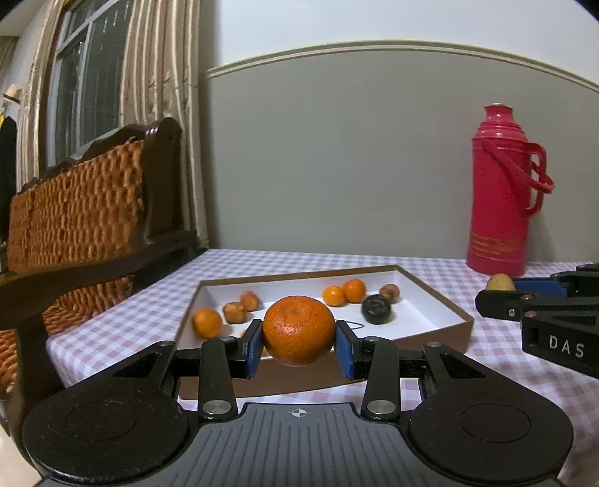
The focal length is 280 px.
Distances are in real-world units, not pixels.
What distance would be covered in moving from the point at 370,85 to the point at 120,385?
2.404 feet

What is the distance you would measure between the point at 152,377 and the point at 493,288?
0.657ft

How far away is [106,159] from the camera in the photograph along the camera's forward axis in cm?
66.5

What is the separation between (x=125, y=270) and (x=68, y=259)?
49.3 centimetres

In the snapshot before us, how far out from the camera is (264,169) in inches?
28.53

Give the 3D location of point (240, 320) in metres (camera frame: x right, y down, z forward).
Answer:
(-0.082, 0.085, 0.370)

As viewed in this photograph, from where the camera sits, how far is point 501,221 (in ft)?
1.49

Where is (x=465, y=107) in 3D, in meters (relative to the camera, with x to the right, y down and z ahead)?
(0.404, -0.369, 0.528)

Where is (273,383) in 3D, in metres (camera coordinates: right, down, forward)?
(-0.025, 0.117, 0.241)

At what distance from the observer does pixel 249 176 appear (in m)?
0.74

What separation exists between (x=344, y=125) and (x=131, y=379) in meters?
0.69

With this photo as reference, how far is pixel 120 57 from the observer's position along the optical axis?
0.94 meters

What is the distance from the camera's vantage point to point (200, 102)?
0.72 m

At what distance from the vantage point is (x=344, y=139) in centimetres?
64.3

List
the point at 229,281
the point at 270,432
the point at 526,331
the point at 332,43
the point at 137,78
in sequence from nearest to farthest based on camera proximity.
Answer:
the point at 270,432 → the point at 526,331 → the point at 229,281 → the point at 332,43 → the point at 137,78

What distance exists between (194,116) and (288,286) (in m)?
0.58

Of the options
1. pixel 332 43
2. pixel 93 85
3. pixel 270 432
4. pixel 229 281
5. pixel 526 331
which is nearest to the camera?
pixel 270 432

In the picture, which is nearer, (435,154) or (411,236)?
(435,154)

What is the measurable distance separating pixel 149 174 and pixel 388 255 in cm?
65.5

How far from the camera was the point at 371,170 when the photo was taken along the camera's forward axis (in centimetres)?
64.6

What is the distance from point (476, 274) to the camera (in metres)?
0.51

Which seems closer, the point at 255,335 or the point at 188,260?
the point at 255,335
